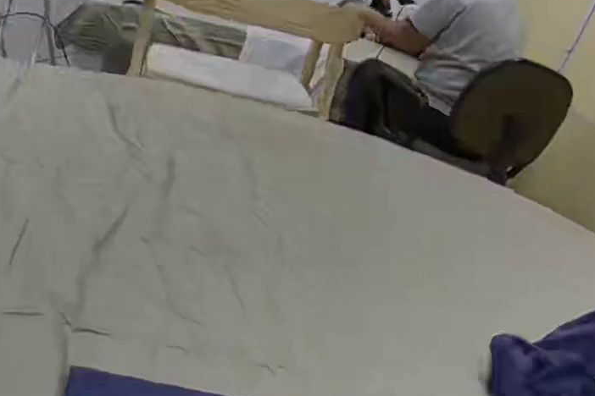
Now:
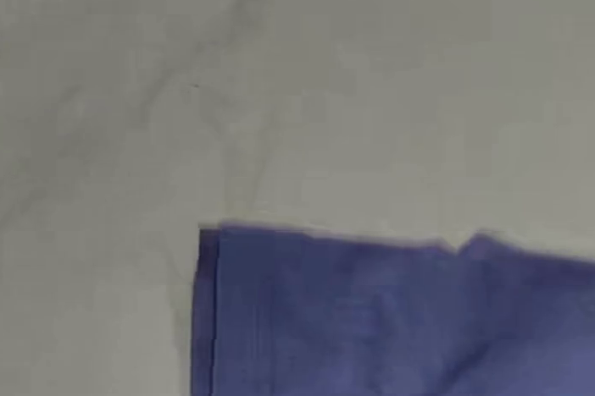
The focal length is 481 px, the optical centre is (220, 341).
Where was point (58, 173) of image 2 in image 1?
out of view
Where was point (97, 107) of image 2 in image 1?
out of view
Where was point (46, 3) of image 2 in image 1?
out of view
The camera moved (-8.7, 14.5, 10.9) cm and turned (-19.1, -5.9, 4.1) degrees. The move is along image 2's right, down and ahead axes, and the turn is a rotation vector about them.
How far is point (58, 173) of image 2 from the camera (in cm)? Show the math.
Same point in image 1: out of view, so can't triangulate
Estimated depth ~ 14.9 cm
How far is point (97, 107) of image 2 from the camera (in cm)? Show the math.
Same point in image 1: out of view, so can't triangulate
Estimated depth ~ 16.4 cm
